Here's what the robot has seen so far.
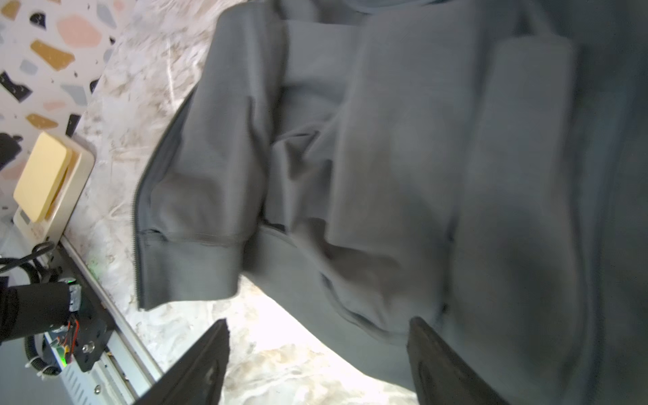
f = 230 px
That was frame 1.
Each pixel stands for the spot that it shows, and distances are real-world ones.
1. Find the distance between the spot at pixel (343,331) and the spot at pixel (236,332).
Approximately 12.3 cm.
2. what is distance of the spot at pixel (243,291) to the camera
Approximately 24.6 cm.
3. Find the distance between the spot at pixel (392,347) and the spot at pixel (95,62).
Approximately 72.2 cm.
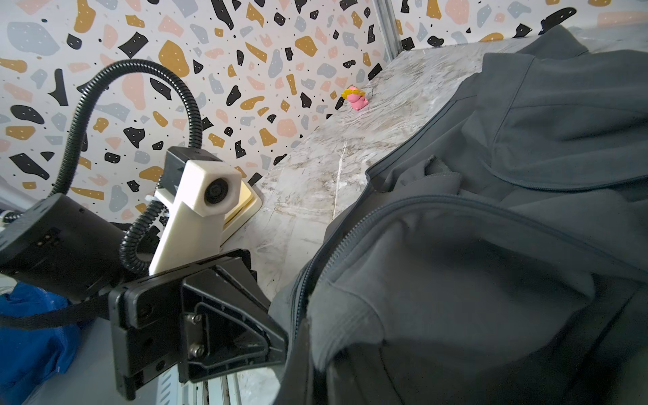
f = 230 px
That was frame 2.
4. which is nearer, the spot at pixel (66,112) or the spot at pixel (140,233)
The spot at pixel (140,233).
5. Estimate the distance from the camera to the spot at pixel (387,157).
Approximately 35.9 cm.
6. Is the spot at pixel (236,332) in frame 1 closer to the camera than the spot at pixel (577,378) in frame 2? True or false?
False.
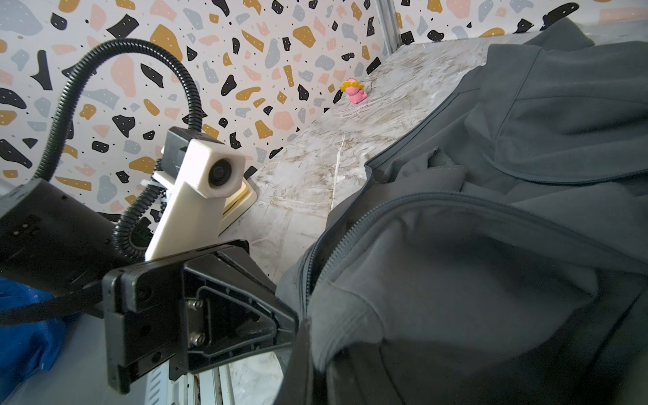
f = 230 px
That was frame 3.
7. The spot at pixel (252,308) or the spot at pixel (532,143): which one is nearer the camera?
The spot at pixel (252,308).
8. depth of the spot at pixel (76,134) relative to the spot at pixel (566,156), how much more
Approximately 26.5 cm.
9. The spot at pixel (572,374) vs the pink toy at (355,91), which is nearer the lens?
The spot at pixel (572,374).
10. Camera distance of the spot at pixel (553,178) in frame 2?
Approximately 21.2 cm.
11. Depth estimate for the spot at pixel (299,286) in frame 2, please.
Approximately 12.4 cm.
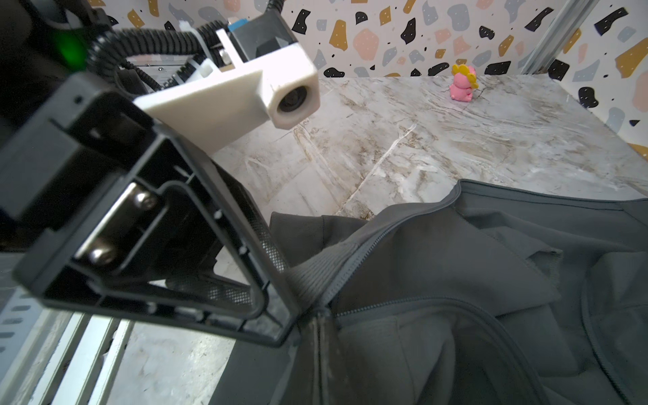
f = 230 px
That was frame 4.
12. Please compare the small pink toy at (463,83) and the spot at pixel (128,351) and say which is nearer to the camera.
The spot at pixel (128,351).
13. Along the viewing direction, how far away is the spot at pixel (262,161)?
Approximately 34.1 cm.
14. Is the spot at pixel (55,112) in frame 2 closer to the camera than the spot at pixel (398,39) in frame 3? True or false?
True.
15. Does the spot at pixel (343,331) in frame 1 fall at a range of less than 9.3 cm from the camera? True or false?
False.
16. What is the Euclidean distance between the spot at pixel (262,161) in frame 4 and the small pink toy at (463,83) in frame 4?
Approximately 37.8 cm.
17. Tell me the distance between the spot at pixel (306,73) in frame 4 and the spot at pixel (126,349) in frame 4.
Approximately 26.9 cm.
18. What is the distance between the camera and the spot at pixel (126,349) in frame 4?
Approximately 20.7 cm.
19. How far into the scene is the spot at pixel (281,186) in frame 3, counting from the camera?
Approximately 48.9 cm.
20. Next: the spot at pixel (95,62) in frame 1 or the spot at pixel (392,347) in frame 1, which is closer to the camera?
The spot at pixel (392,347) in frame 1.
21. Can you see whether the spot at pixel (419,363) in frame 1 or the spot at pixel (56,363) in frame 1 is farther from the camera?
The spot at pixel (56,363) in frame 1.
